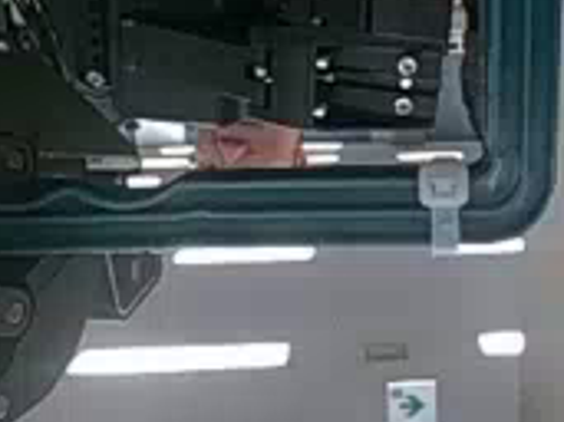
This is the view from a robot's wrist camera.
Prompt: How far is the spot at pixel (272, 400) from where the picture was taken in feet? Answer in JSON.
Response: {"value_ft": 11.6}

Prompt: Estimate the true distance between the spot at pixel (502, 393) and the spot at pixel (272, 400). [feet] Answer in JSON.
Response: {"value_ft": 3.6}

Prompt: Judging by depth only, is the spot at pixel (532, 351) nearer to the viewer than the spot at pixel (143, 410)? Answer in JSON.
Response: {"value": true}

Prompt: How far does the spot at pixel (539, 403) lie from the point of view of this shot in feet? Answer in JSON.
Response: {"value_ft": 9.0}

